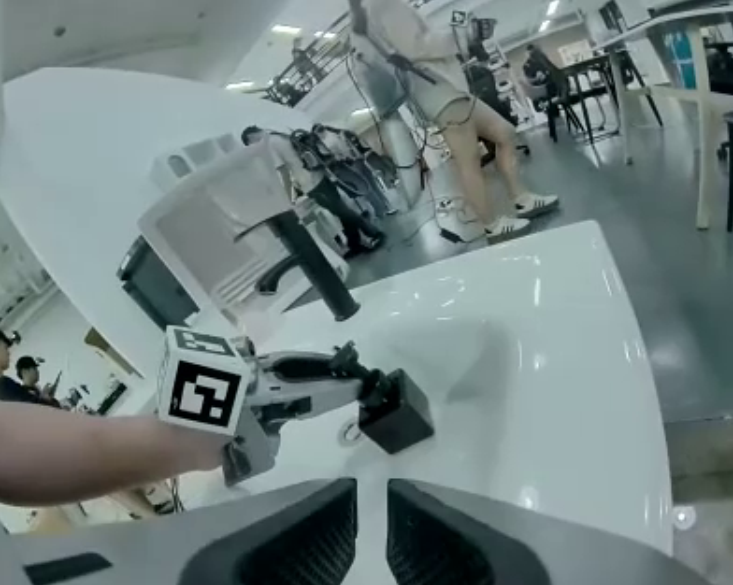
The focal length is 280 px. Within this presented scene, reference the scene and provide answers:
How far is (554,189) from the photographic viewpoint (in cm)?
166.9

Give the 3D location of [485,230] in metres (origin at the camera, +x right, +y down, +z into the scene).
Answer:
(0.735, -0.400, 1.706)

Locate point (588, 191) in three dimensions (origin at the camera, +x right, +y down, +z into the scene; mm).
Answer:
(1284, -641, 1408)

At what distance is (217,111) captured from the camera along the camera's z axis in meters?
3.071

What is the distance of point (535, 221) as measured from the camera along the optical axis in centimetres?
147.9

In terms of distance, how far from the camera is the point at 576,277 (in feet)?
0.747

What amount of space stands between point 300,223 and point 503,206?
187.4 centimetres

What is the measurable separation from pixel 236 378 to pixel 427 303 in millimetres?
229

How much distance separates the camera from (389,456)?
0.315 metres

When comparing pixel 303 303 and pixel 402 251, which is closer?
pixel 303 303

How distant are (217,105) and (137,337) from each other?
3.123 m

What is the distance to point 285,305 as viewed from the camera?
34.87 inches

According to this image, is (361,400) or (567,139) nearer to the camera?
(361,400)

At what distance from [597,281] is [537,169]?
257.0 cm

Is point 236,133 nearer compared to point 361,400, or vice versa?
point 361,400

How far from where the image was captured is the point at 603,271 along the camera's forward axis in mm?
213

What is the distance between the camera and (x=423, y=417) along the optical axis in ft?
0.950

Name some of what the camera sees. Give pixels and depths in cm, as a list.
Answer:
- bottle (402, 413): 28.6 cm
